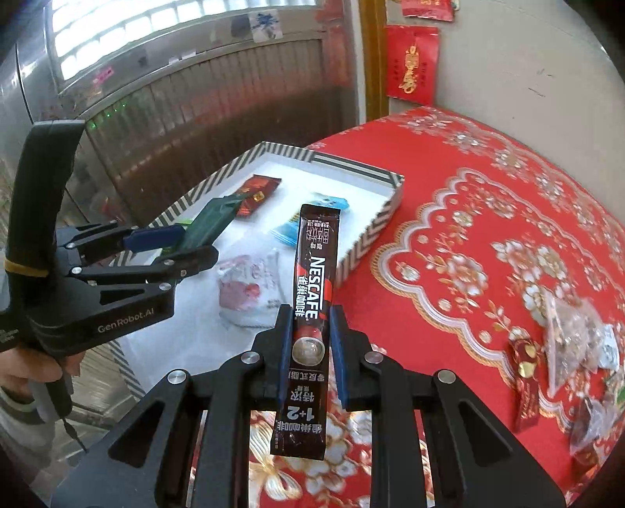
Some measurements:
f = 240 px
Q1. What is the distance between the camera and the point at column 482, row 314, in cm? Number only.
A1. 17

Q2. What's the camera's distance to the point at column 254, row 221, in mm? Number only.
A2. 274

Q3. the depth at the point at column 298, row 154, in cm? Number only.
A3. 31

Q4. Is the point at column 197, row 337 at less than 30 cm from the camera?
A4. Yes.

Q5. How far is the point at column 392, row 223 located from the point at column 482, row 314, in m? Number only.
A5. 0.13

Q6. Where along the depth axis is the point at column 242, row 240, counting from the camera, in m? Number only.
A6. 0.26

